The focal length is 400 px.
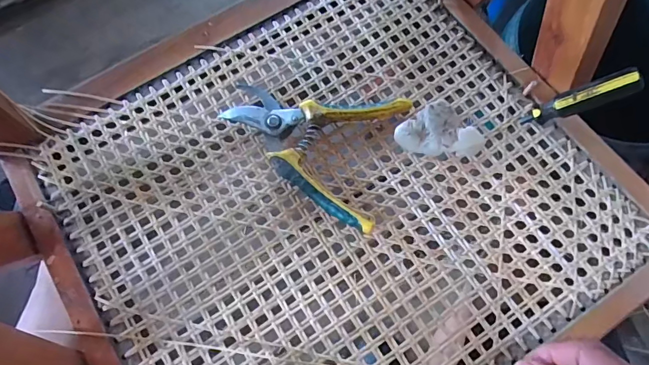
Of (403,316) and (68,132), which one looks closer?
(403,316)

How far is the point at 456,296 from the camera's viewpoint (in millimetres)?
353

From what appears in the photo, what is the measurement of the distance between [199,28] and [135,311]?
29.6cm

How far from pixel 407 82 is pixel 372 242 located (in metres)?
0.173

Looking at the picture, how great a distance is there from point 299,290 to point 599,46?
1.159 ft

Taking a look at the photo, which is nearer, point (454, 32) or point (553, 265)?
point (553, 265)

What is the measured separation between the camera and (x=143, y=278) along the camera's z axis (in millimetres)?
360

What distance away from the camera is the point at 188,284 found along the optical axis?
35.8 cm

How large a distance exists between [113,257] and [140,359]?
0.092 metres

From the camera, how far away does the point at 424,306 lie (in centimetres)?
35.0

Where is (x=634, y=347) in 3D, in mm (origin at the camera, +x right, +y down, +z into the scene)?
(580, 308, 750)

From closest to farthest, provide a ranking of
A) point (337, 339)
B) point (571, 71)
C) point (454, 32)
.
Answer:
point (337, 339) < point (571, 71) < point (454, 32)

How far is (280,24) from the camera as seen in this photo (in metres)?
0.445

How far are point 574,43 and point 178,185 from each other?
0.390m

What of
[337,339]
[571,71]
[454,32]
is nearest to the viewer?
[337,339]

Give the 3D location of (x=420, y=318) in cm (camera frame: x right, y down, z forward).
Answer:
(8.4, 11.8, 34.8)

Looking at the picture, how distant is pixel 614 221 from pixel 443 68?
0.714 feet

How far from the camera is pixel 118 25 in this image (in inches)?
38.37

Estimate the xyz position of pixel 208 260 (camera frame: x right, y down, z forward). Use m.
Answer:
(-0.106, 0.071, 0.366)

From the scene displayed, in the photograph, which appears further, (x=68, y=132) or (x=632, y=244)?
(x=68, y=132)

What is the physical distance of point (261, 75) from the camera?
0.425 m

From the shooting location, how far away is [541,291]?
351mm

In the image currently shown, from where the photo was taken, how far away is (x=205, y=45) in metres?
0.432
